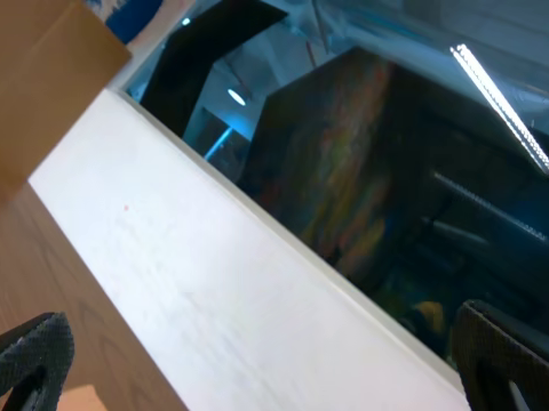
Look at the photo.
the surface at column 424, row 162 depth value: 0.753 meters
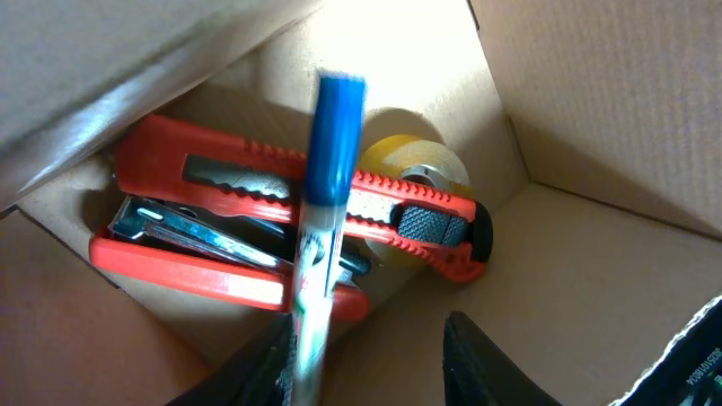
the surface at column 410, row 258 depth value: 0.159 meters
